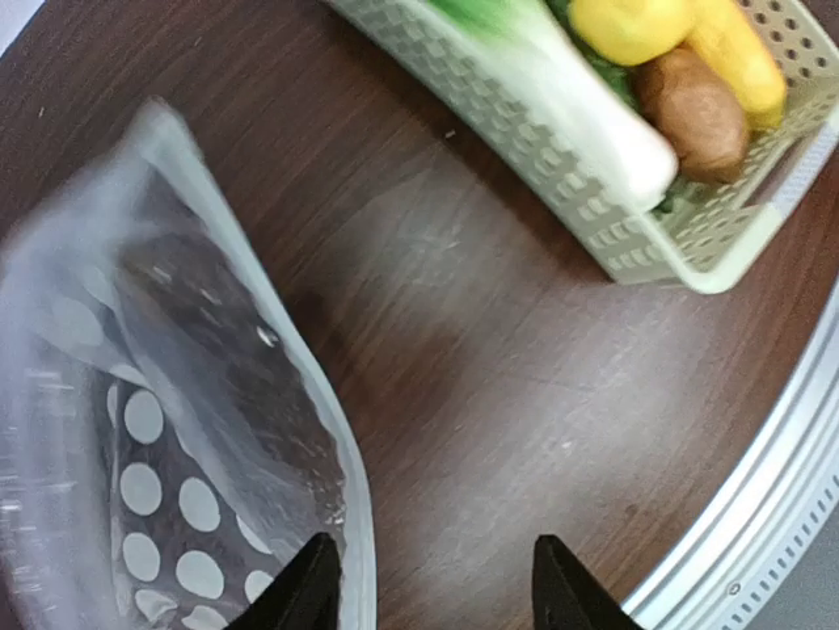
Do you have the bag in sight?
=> Yes.
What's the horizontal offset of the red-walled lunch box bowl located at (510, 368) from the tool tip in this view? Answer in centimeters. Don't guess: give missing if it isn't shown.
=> missing
